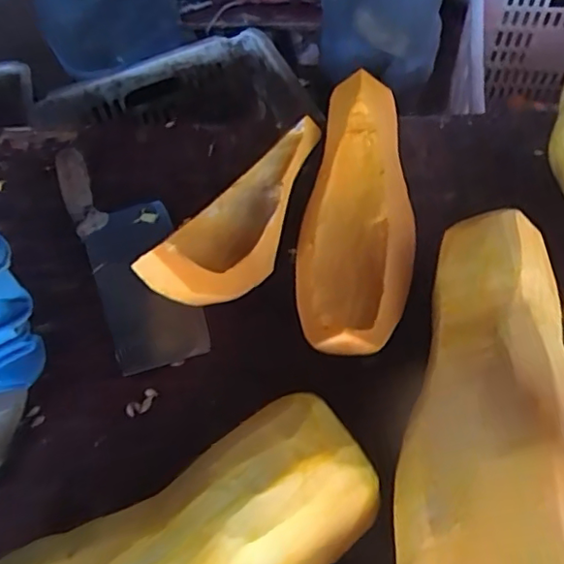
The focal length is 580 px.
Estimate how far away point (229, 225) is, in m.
0.529
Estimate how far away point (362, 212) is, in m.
0.510
